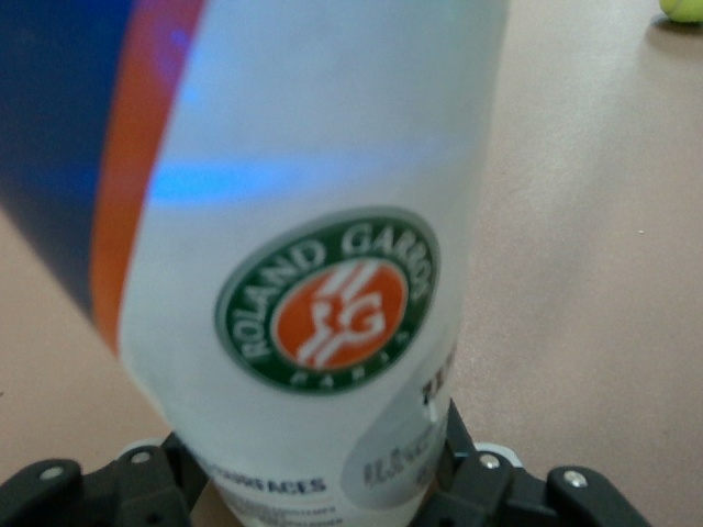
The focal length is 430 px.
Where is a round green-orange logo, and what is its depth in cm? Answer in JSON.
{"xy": [323, 310], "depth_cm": 7.1}
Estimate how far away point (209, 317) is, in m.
0.067
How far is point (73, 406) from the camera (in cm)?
17.6
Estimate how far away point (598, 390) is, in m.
0.166
